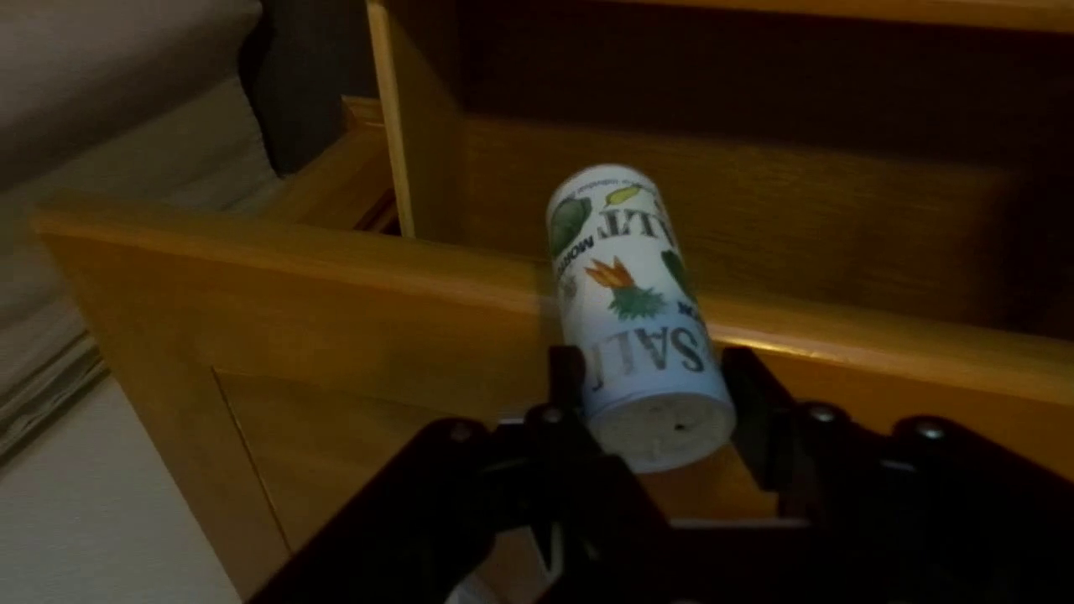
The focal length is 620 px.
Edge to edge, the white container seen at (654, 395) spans 3.7 cm.
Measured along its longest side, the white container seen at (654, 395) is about 9.7 cm.
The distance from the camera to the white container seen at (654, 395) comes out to 14.8 cm.
